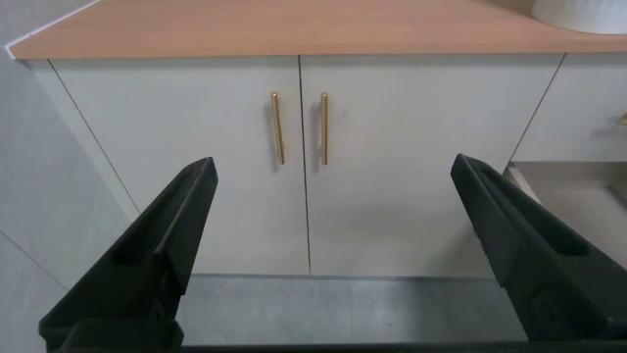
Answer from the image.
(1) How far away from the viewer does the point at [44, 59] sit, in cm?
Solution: ~51.5 cm
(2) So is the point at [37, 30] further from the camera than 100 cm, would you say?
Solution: No
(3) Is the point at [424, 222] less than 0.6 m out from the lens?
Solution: No
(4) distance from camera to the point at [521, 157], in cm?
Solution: ~64.7 cm
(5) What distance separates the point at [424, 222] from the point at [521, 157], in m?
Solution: ~0.261 m
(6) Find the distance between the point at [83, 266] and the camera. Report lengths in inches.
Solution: ~25.8 in
